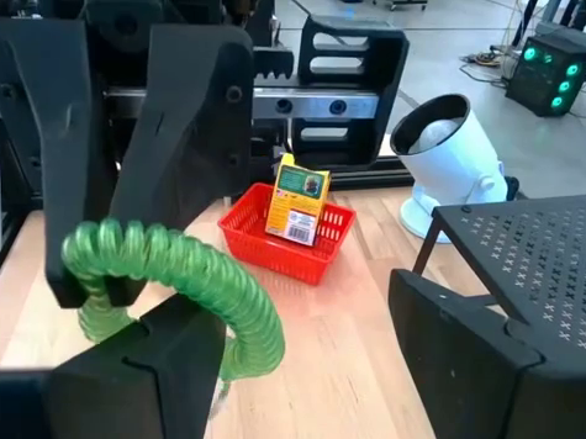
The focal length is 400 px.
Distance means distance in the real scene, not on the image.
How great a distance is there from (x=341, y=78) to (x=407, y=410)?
13.72 inches

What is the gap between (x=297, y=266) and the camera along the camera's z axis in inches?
19.49

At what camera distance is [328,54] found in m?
0.15

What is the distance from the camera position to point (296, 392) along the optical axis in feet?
1.30

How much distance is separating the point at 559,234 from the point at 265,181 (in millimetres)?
394

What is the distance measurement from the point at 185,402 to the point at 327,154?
0.399ft

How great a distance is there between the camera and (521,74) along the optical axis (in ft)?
11.09

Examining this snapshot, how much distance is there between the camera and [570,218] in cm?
39.7

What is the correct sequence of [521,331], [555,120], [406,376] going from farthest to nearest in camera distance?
[555,120], [406,376], [521,331]

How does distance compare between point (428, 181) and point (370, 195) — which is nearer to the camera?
point (428, 181)

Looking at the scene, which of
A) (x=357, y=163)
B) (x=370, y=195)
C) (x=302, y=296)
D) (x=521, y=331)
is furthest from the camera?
(x=370, y=195)

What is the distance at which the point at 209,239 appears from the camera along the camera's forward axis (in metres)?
0.56

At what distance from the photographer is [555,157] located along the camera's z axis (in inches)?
103.90

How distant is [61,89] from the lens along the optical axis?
4.09 inches

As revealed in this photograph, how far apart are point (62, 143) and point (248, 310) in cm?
6.1

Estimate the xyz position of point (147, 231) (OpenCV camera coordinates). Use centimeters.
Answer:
(-2.9, 0.2, 7.7)

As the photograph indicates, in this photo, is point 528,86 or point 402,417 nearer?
point 402,417

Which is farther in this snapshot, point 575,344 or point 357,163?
point 575,344

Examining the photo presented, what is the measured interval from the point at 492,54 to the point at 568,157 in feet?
5.65

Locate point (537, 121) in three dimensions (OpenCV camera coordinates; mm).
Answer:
(1842, -741, 3090)

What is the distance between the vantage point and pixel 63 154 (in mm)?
93

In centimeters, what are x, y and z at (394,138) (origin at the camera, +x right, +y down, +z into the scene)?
(13.9, -11.2, 56.0)

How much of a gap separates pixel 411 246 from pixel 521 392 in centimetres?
54.1
